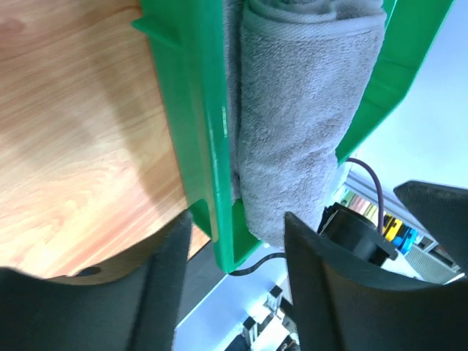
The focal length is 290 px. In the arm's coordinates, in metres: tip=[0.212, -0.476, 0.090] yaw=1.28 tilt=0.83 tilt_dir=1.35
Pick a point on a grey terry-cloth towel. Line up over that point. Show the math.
Grey terry-cloth towel: pixel (309, 53)
Going straight down, the gripper lands at: (212, 198)
Offset right in the picture ≈ 0.051 m
Offset up in the picture ≈ 0.068 m
Picture right, in the arm's axes = (cos(yaw), sin(yaw)) = (cos(1.28), sin(1.28)) = (0.287, 0.958)
Picture up, in the arm's axes = (-sin(yaw), cos(yaw)) = (-0.958, 0.287)
Move = offset right × picture right + offset up × picture up = 0.051 × (0.287, 0.958) + 0.068 × (-0.958, 0.287) = (-0.051, 0.068) m
Goal = tip + move = (0.212, -0.476) + (-0.051, 0.068) = (0.161, -0.408) m
Length of the move = √((-0.051)² + 0.068²) = 0.085 m
Lined up to begin with (within 0.02 m)? 0.085 ≥ 0.02, so no
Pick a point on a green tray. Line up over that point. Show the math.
Green tray: pixel (183, 28)
Going straight down, the gripper lands at: (212, 198)
Offset right in the picture ≈ 0.000 m
Offset up in the picture ≈ 0.086 m
Picture right, in the arm's axes = (cos(yaw), sin(yaw)) = (cos(1.28), sin(1.28)) = (0.287, 0.958)
Picture up, in the arm's axes = (-sin(yaw), cos(yaw)) = (-0.958, 0.287)
Move = offset right × picture right + offset up × picture up = 0.000 × (0.287, 0.958) + 0.086 × (-0.958, 0.287) = (-0.082, 0.025) m
Goal = tip + move = (0.212, -0.476) + (-0.082, 0.025) = (0.130, -0.451) m
Length of the move = √((-0.082)² + 0.025²) = 0.086 m
Lined up to begin with (within 0.02 m)? 0.086 ≥ 0.02, so no
